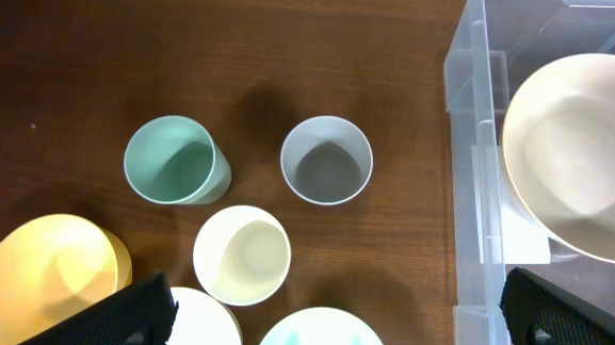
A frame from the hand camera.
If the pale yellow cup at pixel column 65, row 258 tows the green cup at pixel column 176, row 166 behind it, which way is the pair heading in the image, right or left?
left
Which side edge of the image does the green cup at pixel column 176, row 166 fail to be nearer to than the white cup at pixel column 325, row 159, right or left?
right
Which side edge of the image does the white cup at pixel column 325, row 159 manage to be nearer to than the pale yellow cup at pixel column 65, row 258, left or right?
right
